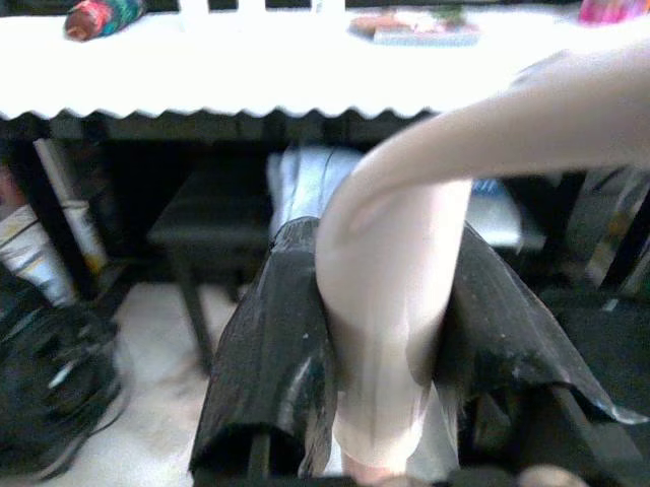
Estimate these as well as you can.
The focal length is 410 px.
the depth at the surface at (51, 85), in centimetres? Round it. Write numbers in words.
sixty-two centimetres
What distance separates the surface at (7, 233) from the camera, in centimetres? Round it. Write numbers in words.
one hundred centimetres
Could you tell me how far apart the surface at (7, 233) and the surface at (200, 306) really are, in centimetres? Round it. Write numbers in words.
fifty-seven centimetres
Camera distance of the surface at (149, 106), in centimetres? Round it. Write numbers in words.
sixty-three centimetres
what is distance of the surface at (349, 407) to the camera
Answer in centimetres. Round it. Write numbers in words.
eight centimetres
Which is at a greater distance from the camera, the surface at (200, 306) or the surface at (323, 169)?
the surface at (200, 306)
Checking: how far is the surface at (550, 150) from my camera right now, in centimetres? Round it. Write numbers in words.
six centimetres
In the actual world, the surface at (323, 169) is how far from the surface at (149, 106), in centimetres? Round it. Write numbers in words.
twenty-nine centimetres
